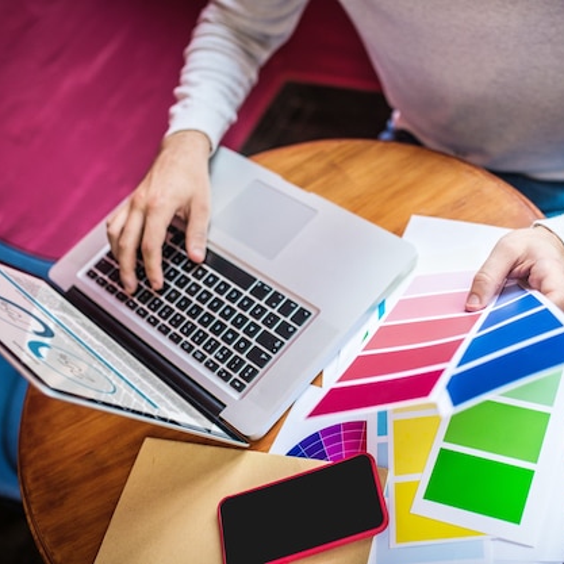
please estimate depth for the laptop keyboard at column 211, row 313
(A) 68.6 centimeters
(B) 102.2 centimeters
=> B
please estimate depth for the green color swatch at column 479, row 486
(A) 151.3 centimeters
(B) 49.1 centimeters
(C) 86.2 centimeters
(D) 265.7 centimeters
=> C
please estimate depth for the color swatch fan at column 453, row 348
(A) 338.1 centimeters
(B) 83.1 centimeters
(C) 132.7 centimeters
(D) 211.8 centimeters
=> B
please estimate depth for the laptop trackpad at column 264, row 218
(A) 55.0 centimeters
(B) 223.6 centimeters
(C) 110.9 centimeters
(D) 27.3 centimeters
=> C
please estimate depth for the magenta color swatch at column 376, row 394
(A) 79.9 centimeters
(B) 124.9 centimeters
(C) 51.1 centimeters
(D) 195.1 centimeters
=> A
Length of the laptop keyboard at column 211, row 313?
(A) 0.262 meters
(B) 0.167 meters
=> A
